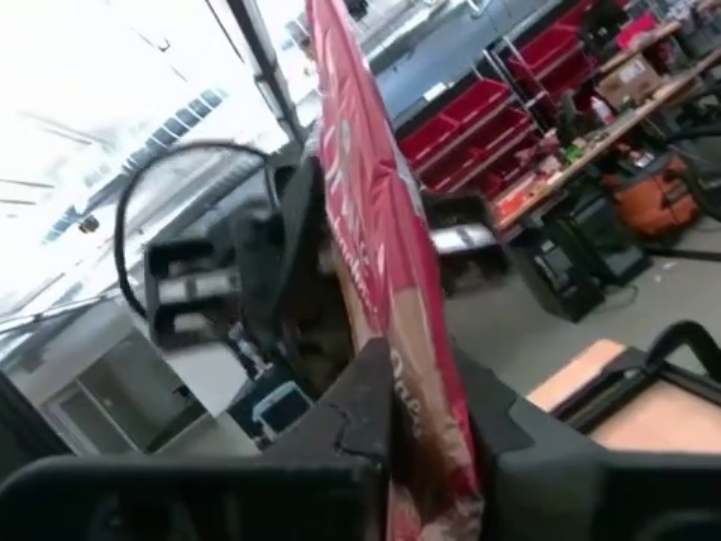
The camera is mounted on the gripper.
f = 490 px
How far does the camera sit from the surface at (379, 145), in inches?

Roughly 3.5 in from the viewpoint.

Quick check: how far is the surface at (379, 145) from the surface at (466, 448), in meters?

Close to 0.053 m.

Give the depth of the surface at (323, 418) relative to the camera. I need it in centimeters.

6.7 cm, roughly.

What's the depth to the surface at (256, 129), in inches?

About 172.3 in.

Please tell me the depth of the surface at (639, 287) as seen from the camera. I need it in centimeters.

It's about 268.9 cm away.

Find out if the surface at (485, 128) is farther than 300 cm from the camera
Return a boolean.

true

